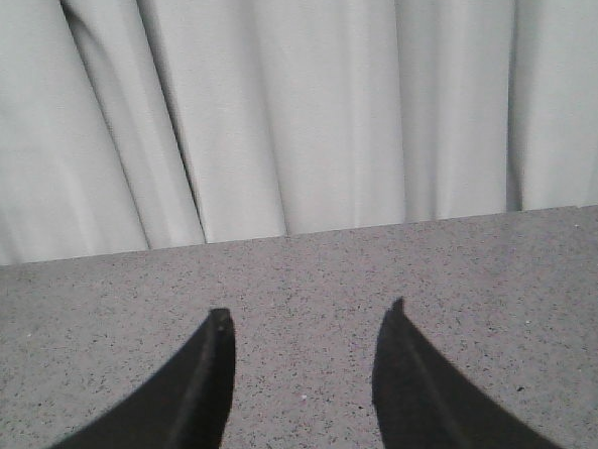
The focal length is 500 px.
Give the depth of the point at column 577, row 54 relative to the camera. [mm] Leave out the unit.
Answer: 549
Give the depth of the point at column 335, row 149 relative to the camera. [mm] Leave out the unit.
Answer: 613
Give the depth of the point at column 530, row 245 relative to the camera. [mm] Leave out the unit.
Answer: 588
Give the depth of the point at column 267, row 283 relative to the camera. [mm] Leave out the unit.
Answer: 570
